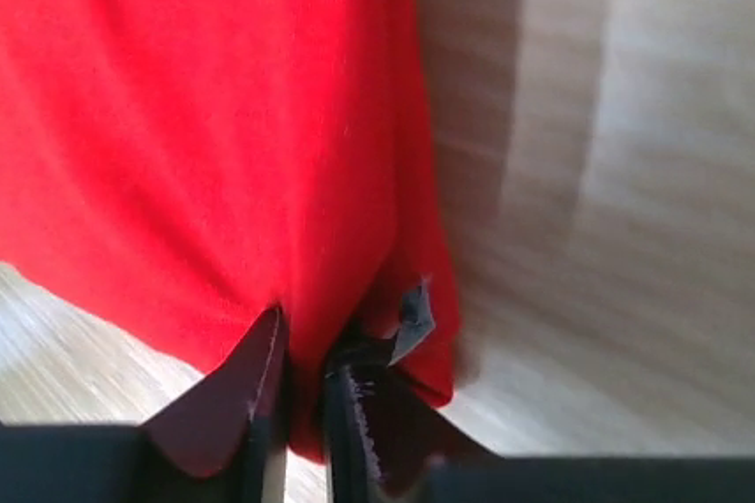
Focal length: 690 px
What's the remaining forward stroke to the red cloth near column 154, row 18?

5.9 centimetres.

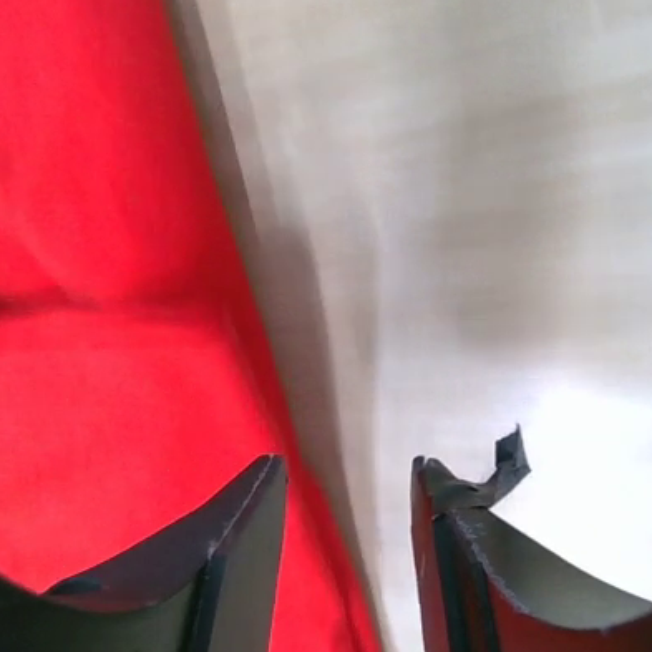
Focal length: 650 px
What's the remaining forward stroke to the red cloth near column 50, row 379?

5.0 centimetres.

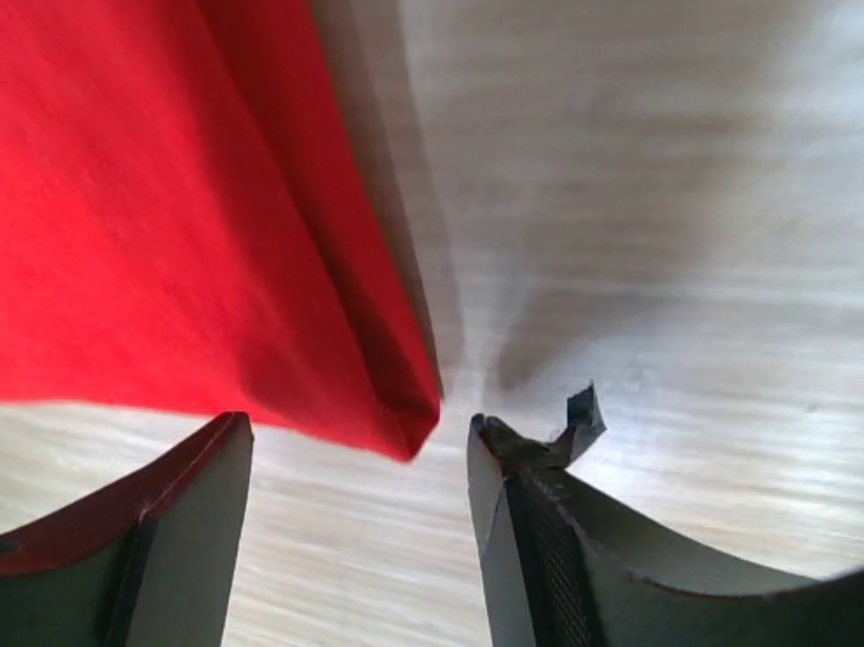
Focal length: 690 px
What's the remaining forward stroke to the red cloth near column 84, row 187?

3.0 centimetres.

